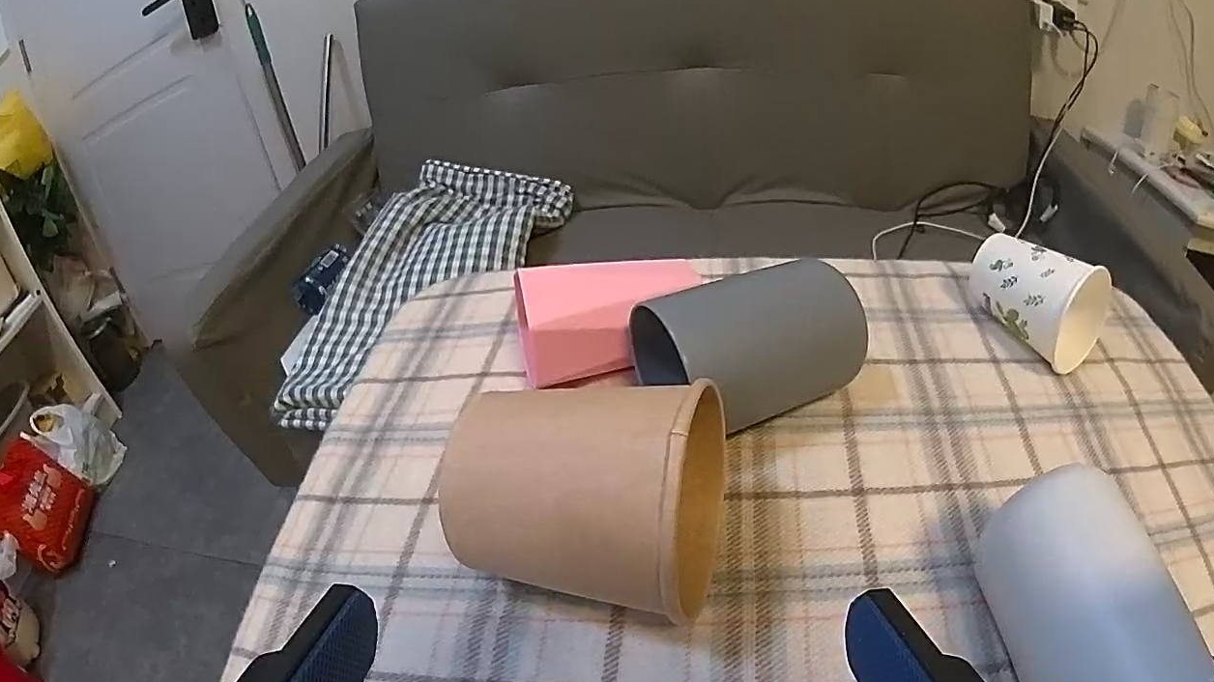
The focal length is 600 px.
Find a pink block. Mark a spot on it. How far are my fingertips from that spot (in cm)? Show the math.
Where the fingertips would meet: pixel (609, 581), depth ≈ 13.1 cm
Pink block: pixel (574, 311), depth ≈ 28.4 cm
Ahead = object depth − fingertip depth = 28.4 − 13.1 = 15.3 cm
Right of the fingertips ≈ -1.7 cm
Down from the fingertips ≈ -9.0 cm
Distance = √(ahead² + right² + down²) = √(15.3² + (-1.7)² + (-9.0)²) = 17.8 cm
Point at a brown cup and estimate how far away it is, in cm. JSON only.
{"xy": [569, 490], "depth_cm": 18.2}
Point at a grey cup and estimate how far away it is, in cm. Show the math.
Pixel: (778, 337)
Edges: (731, 276), (772, 415)
Size in pixels = √((772 − 731)² + (415 − 276)²) = 145 px
Actual size ≈ 6.6 cm
Depth = focal length × actual size ÷ size in pixels = 600 × 6.6 ÷ 145 = 27.3 cm
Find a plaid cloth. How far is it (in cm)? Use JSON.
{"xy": [397, 250], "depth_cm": 78.2}
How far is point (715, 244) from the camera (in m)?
0.815
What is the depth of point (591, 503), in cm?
17.8
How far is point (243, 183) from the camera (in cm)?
111.8
